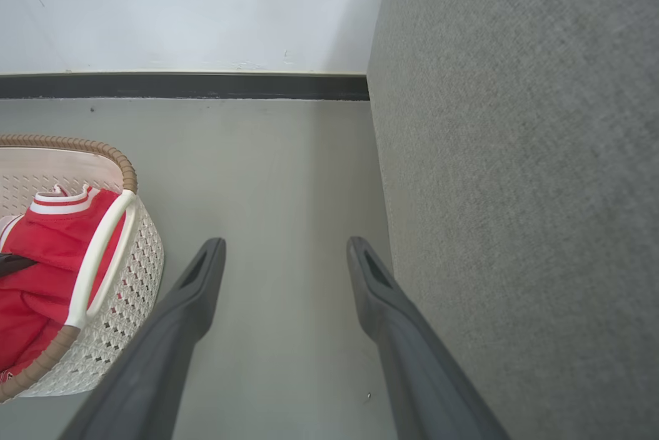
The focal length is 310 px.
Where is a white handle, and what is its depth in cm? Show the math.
Location: (123, 206)
Opposite edges: (72, 325), (132, 192)
Apparent size = √((132 − 72)² + (325 − 192)²) = 146 px
Physical size ≈ 11.1 cm
Depth = focal length × physical size ÷ apparent size = 310 × 11.1 ÷ 146 = 23.6 cm
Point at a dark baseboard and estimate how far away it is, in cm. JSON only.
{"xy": [312, 87], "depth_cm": 51.2}
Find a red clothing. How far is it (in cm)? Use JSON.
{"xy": [17, 306], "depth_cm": 27.1}
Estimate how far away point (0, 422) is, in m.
0.302
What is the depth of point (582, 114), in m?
0.096
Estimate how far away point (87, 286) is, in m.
0.205
